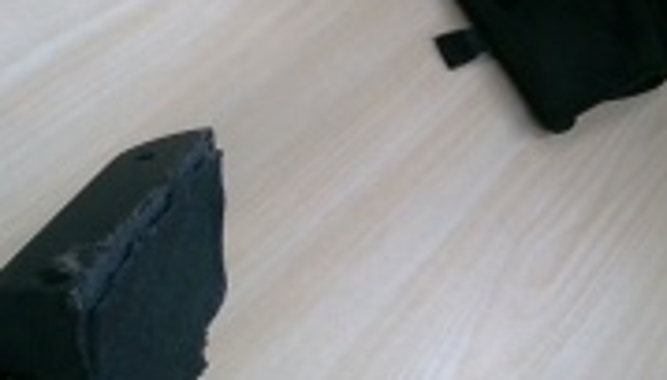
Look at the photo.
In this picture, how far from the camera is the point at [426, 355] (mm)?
255 mm
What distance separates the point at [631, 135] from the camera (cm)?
32 cm
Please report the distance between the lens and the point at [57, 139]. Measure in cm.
23 cm
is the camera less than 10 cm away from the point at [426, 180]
no
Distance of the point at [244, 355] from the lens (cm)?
23 cm
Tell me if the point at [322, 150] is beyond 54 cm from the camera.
no
